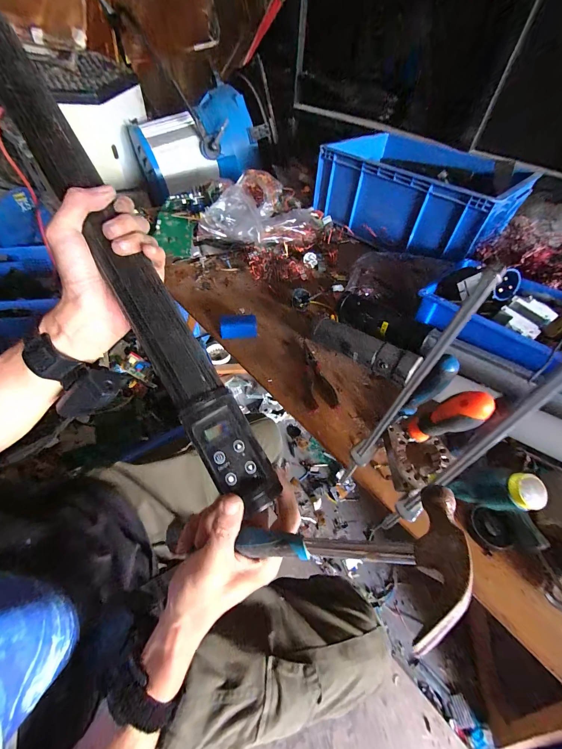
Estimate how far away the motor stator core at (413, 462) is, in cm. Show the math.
Endpoints: (401, 424), (401, 492)
Real size: about 8.0 cm
Size in pixels = 492 - 424 = 68 px
Focal length: about 290 px
Depth = focal length * real size / size in pixels = 290 * 8.0 / 68 = 34.1 cm
